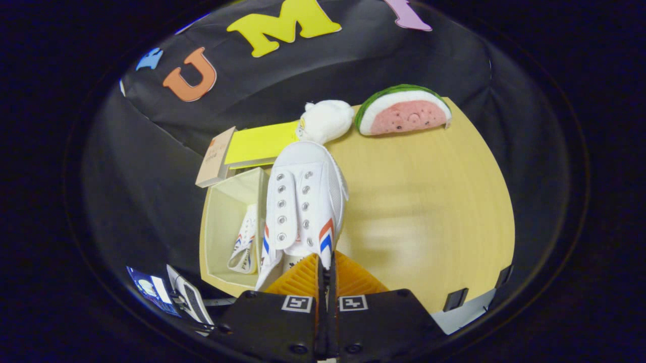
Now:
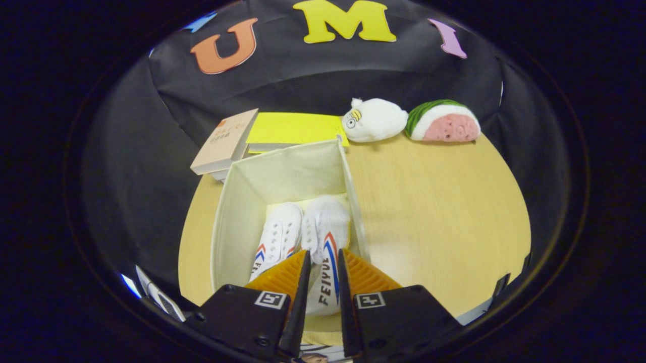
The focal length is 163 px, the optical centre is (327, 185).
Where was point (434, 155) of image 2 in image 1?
[386, 148]
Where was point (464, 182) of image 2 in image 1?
[415, 177]
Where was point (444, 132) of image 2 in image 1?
[393, 125]
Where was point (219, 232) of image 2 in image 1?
[208, 225]
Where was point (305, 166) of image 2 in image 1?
[250, 181]
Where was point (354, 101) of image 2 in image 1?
[307, 105]
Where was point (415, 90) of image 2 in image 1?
[379, 77]
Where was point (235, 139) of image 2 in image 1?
[219, 159]
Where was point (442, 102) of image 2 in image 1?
[390, 90]
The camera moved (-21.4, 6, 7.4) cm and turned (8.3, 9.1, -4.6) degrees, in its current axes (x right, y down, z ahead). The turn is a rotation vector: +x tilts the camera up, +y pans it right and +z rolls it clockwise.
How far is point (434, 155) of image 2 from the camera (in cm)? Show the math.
In image 1: (386, 148)
Lens distortion: too large to triangulate
Depth by eye ≈ 40.2 cm
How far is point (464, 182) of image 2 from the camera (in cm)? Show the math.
In image 1: (415, 177)
Lens distortion: too large to triangulate
Depth by eye ≈ 33.0 cm
